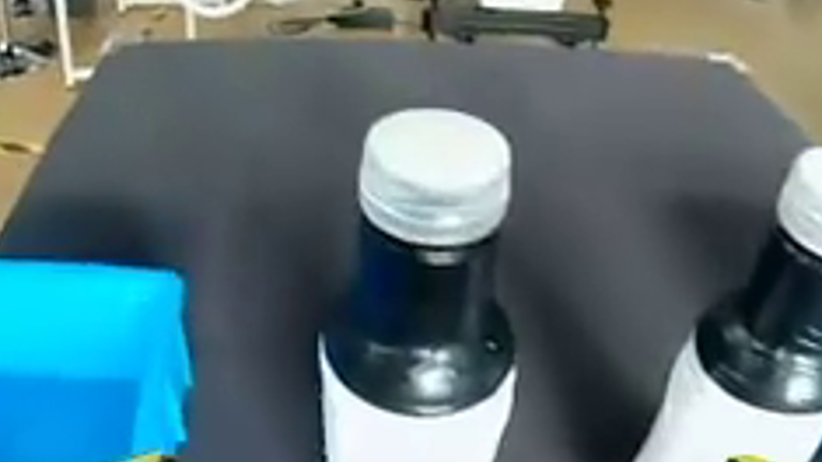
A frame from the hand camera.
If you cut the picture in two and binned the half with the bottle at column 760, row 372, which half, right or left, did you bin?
right
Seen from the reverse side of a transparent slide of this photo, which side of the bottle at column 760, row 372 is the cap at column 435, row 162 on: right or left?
right
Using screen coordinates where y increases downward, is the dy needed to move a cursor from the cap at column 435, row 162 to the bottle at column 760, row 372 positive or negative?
positive
